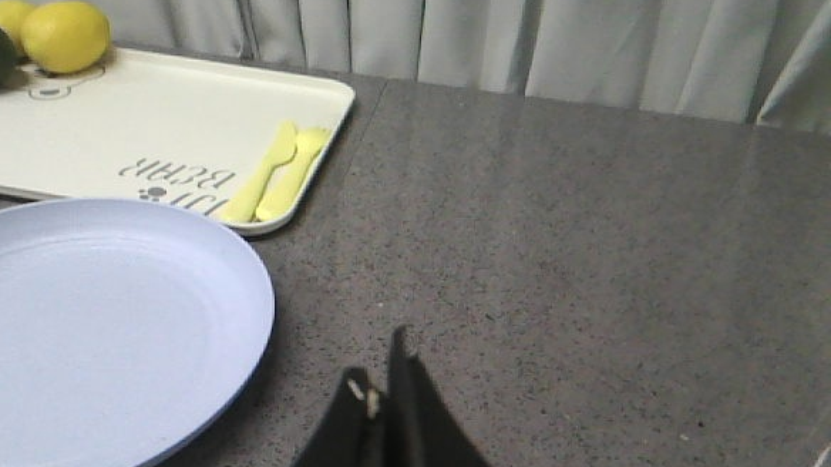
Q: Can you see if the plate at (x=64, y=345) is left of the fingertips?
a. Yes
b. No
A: a.
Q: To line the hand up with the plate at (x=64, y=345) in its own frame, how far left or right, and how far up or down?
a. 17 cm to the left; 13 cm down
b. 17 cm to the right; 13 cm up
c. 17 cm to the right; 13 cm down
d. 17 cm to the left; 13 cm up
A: a.
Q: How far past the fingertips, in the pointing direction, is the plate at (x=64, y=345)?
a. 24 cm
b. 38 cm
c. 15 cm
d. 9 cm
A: a.
